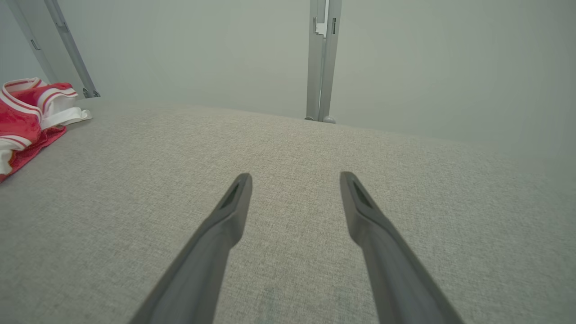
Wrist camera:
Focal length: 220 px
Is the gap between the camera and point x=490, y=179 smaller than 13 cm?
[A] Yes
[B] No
B
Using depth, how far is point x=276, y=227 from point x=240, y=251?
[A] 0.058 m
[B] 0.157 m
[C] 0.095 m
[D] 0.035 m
D
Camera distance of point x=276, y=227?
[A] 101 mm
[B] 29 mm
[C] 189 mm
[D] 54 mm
C
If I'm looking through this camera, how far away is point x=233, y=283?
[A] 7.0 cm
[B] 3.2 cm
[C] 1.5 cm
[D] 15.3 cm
D
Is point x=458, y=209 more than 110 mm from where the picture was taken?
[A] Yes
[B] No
A
